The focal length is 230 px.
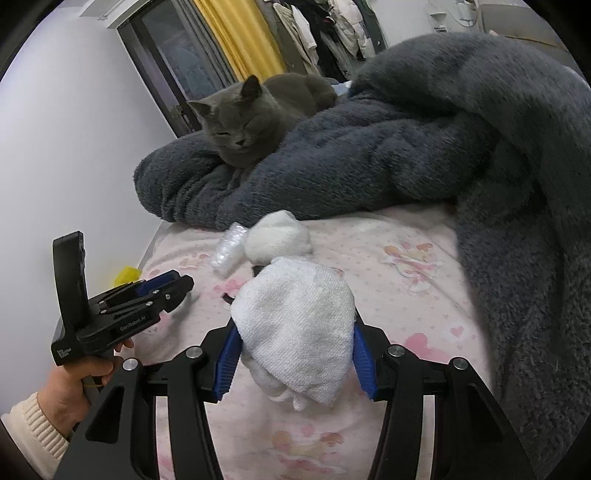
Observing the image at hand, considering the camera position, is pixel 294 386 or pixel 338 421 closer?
pixel 294 386

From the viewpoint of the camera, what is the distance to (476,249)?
12.7 centimetres

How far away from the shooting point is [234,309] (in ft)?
0.329

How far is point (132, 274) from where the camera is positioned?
1.040 m

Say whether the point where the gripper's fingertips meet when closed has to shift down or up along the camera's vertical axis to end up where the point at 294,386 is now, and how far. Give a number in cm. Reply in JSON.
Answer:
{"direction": "down", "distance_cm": 2.5}

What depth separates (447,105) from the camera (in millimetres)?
134

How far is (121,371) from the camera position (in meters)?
0.054

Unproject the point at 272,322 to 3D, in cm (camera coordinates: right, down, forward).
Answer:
(-1.0, 3.2, 9.5)

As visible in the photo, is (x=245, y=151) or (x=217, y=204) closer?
(x=245, y=151)

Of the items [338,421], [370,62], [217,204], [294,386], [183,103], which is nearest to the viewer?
[294,386]

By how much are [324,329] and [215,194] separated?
11.81 inches

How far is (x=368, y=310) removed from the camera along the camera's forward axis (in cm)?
16.5

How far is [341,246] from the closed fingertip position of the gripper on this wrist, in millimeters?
114

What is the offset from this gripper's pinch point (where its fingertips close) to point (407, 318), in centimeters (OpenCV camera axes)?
(8.1, 1.4, 1.7)

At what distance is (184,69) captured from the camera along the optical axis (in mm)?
1566

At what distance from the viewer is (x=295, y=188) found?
0.813 ft

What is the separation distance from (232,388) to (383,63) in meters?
0.370

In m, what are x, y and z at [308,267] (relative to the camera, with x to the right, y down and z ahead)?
(0.007, 0.009, 0.112)

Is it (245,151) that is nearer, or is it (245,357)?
(245,357)

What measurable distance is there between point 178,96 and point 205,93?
302 millimetres

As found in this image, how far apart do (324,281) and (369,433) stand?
0.337 feet

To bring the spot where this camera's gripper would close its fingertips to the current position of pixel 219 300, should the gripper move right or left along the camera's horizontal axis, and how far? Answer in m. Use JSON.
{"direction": "left", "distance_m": 0.081}

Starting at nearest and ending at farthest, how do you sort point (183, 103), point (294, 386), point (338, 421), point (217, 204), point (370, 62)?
point (294, 386), point (338, 421), point (370, 62), point (217, 204), point (183, 103)

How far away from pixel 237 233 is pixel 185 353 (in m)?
0.198

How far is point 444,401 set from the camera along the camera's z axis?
5.2 cm

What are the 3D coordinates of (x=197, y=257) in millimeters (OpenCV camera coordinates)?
(-141, 12, 307)

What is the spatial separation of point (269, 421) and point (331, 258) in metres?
0.155
